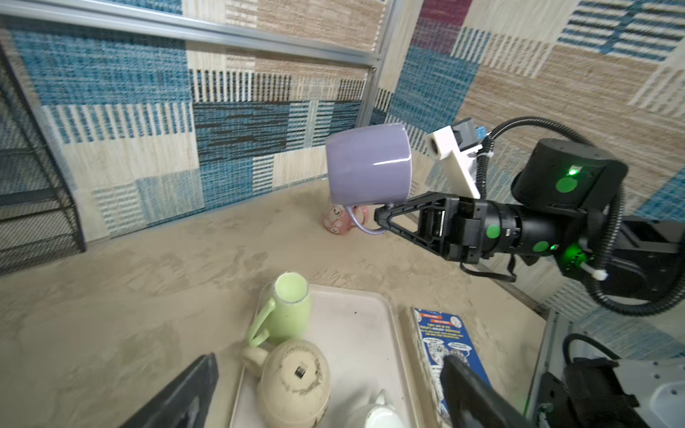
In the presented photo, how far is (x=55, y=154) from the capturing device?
40.4 cm

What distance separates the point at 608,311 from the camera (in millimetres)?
549

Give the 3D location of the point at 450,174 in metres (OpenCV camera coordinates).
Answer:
(0.146, -0.036, 0.288)

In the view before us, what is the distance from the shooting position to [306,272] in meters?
0.541

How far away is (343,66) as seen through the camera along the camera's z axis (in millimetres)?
718

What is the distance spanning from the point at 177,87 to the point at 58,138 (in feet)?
0.671

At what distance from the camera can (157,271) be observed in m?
0.469

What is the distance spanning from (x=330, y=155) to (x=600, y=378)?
469 mm

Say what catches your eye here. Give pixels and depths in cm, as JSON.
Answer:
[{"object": "purple mug", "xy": [368, 165], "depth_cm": 25.1}, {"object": "pink mug", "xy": [339, 220], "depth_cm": 62.7}]

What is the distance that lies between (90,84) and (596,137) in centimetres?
93.8

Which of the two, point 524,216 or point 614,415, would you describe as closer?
point 524,216

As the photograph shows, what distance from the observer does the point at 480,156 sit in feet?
0.893

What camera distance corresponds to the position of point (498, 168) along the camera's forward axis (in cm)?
62.0

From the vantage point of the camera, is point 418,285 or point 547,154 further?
point 418,285

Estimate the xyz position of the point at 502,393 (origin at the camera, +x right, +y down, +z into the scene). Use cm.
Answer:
(31.3, 31.5, 43.1)

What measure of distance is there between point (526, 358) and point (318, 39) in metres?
0.829

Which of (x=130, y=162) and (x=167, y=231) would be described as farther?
(x=167, y=231)

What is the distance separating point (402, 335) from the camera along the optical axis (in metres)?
0.472
